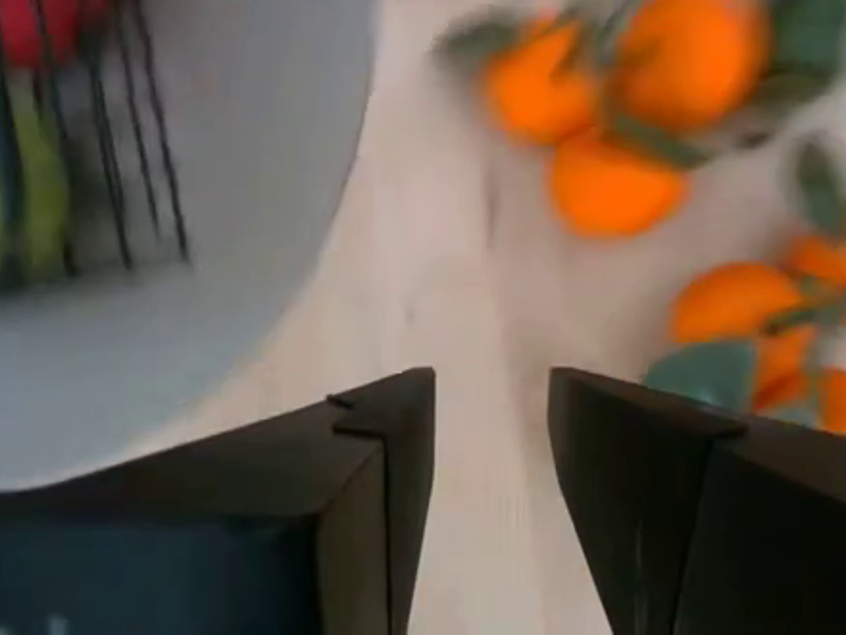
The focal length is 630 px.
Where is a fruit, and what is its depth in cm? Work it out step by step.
Pixel: (695, 39)
Endpoints: (624, 33), (755, 77)
Size in the image = √((755 - 624)² + (77 - 33)²) = 138 px
Physical size ≈ 4.8 cm
Depth = focal length · physical size / size in the image = 630 · 4.8 / 138 = 21.9 cm
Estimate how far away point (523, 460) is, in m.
0.236
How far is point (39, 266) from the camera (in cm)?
22.0
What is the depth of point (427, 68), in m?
0.252
